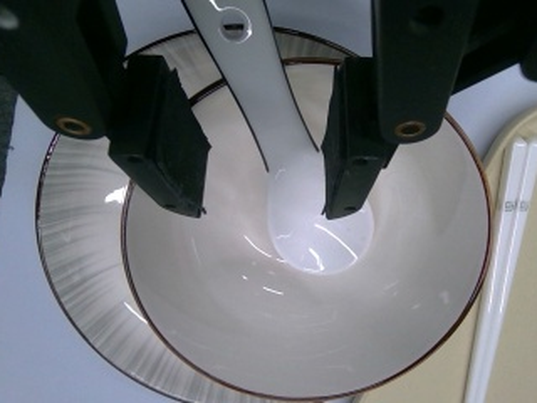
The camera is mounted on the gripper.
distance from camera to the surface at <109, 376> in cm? 26.6 cm
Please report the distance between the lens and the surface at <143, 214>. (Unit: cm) 17.0 cm
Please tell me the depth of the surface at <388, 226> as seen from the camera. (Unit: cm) 19.4 cm
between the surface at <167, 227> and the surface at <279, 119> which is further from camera The surface at <167, 227>
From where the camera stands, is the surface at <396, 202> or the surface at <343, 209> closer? The surface at <343, 209>
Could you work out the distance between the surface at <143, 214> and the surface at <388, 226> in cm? 12.4 cm
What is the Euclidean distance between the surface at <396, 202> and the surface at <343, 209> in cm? 9.8 cm
